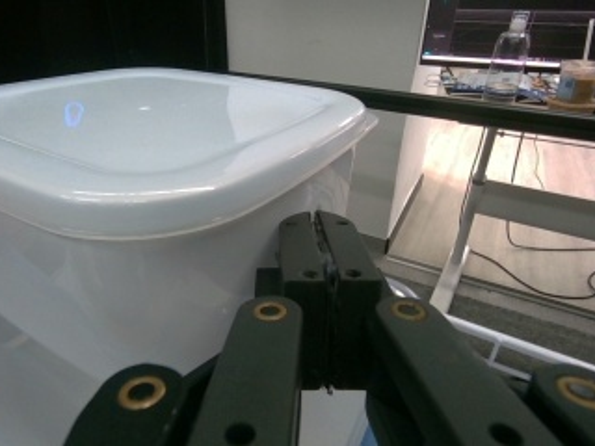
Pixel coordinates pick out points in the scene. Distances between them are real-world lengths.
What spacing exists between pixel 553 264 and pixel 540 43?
36.07 inches

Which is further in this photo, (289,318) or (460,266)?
(460,266)

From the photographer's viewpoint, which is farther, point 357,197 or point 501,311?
point 357,197

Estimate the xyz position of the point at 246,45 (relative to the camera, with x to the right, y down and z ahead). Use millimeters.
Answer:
(-197, -679, 1532)

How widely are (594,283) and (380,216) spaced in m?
0.857

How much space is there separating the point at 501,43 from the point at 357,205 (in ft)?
2.727

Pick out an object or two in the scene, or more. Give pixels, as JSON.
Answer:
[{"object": "tub", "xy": [116, 158]}]

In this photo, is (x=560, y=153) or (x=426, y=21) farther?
(x=560, y=153)

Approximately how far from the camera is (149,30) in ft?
4.409

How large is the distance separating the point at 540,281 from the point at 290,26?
135.7 cm

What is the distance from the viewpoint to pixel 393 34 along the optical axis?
4.408 ft

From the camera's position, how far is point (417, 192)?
2.213 m

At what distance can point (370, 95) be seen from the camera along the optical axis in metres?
0.911

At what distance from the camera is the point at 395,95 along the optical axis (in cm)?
89.3

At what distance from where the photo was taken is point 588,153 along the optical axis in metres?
2.758

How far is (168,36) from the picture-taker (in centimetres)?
135.6

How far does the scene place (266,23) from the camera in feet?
4.809

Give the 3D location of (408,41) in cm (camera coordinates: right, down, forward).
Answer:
(36.2, -59.5, 134.0)
